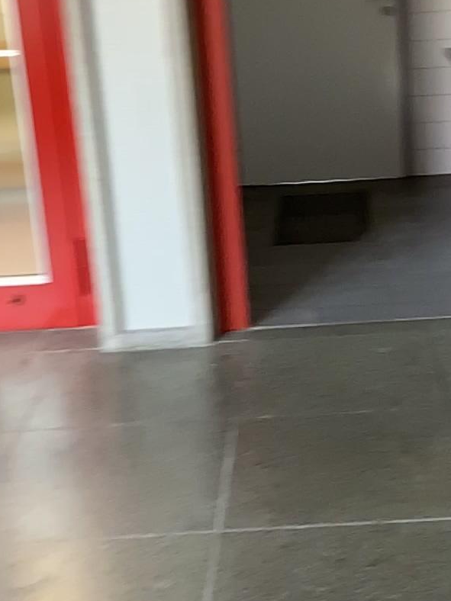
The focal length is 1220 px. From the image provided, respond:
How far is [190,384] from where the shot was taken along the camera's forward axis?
4153 mm

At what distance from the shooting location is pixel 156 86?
418 centimetres

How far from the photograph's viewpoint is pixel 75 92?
434 cm

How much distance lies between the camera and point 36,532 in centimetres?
327

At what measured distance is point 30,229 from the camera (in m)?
4.68

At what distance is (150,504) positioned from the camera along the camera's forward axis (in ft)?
11.0

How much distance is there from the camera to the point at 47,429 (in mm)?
3896

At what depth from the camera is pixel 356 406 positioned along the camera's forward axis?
3865 mm

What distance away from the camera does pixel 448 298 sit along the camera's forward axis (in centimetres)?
482
